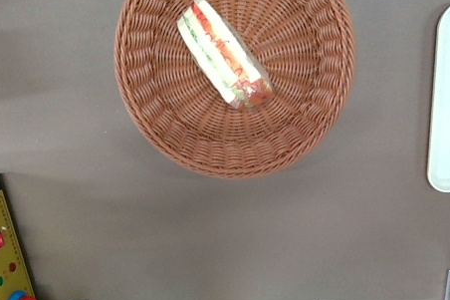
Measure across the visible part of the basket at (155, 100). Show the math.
True size ≈ 29.0 cm
Edges: (114, 58), (353, 58)
Size in pixels = 353 - 114 = 239 px
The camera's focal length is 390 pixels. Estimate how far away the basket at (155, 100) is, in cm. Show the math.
Distance from the camera = focal length × true size / size in pixels = 390 × 29.0 / 239 = 47.3 cm
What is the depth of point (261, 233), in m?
0.618
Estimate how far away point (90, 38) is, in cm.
51.2
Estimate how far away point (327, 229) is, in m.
0.614
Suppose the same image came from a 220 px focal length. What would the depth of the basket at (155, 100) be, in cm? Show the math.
Distance from the camera = focal length × true size / size in pixels = 220 × 29.0 / 239 = 26.7 cm
